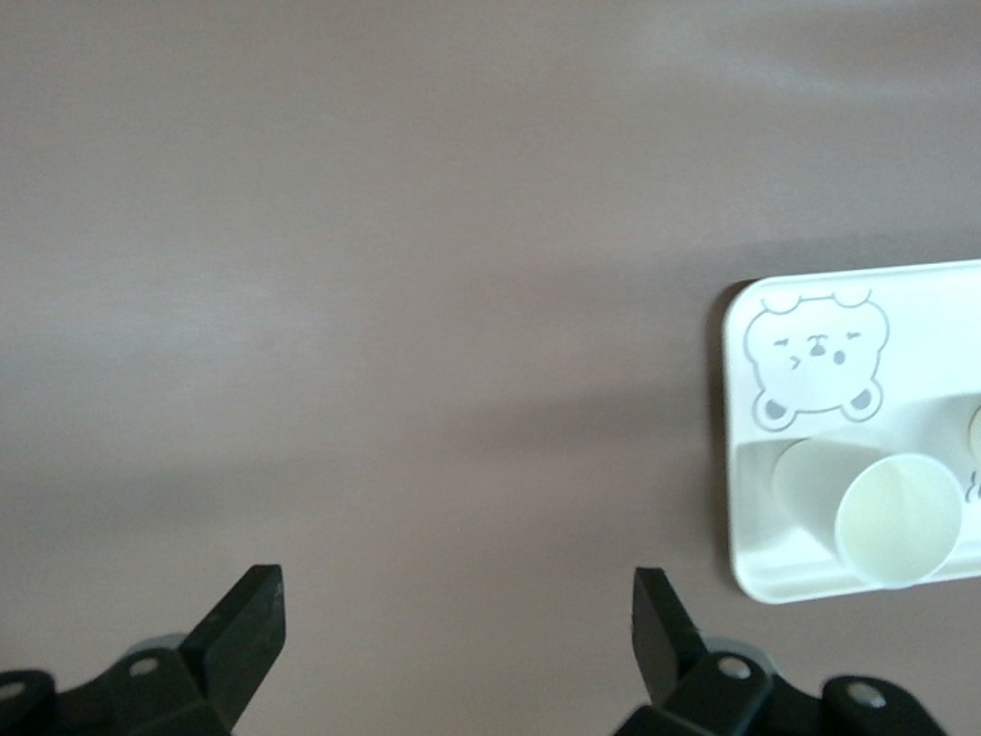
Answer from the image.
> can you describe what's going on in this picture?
a white tray with bear drawings sits on a plain greyish-brown surface, partly cut off at the right edge. a white cup stands on it, and part of another pale round item shows at the edge of the photo. two black gripper fingers poke in from the bottom, and they aren't holding anything.
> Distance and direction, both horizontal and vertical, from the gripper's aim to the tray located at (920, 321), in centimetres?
Right: 29.6 cm; up: 7.7 cm.
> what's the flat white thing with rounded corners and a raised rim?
that's a tray.
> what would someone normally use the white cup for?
it's normally used for holding a drink.
